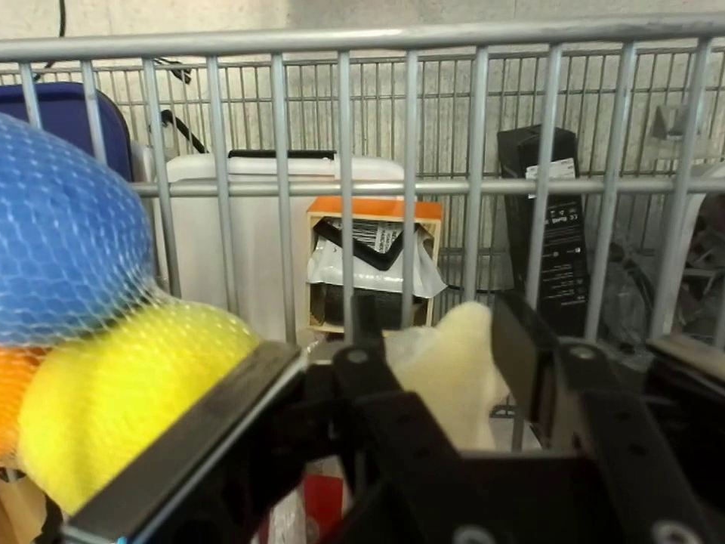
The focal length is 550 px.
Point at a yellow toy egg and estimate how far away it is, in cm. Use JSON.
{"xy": [120, 380], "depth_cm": 14.9}
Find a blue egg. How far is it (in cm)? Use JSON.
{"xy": [6, 236], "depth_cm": 13.2}
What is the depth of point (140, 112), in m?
0.86
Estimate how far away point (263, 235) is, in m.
0.63
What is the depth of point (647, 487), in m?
0.08
